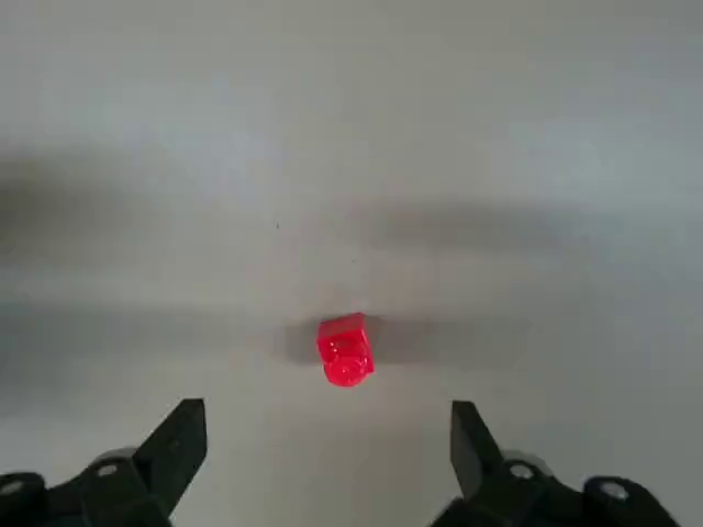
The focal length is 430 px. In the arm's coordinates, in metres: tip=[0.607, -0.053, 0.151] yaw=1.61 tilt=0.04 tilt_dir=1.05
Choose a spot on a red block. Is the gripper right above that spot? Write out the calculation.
Red block: at (343, 343)
Where the gripper would land: (337, 308)
Gap right in the picture ~ 0.004 m
Gap up in the picture ~ -0.015 m
Picture right, in the arm's axes = (cos(yaw), sin(yaw)) = (cos(1.61), sin(1.61)) = (-0.039, 0.999)
Picture up, in the arm's axes = (-sin(yaw), cos(yaw)) = (-0.999, -0.039)
Move = gap right * picture right + gap up * picture up = 0.004 * (-0.039, 0.999) + (-0.015) * (-0.999, -0.039) = (0.015, 0.005) m
New position = tip + move = (0.607, -0.053) + (0.015, 0.005) = (0.622, -0.048) m
Length of the move = sqrt(0.015**2 + 0.005**2) = 0.016 m
Lined up (within 0.02 m)? 0.016 < 0.02, so yes
